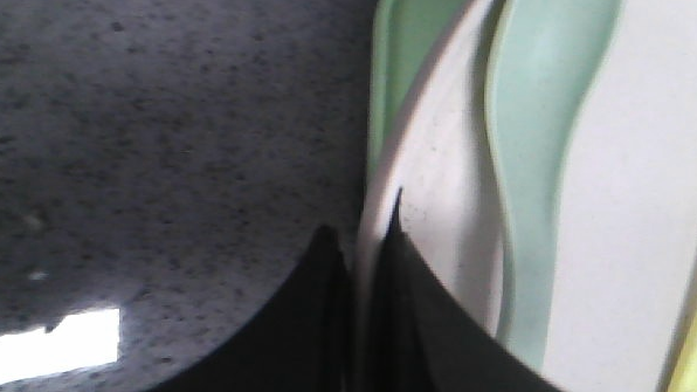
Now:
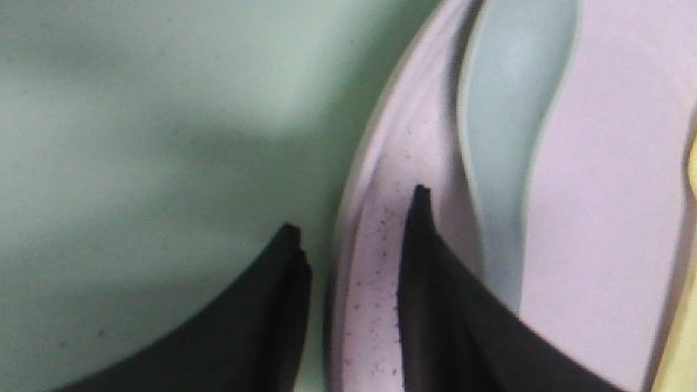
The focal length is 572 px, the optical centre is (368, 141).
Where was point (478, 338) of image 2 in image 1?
on the gripper
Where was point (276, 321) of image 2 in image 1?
on the gripper
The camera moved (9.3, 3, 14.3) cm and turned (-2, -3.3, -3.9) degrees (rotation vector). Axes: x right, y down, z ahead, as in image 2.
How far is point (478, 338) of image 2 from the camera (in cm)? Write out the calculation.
Match in image 1: it moves with the camera, so can't triangulate
Estimated depth ~ 8.2 cm
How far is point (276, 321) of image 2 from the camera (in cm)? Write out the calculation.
Match in image 1: it moves with the camera, so can't triangulate
Estimated depth ~ 9.4 cm
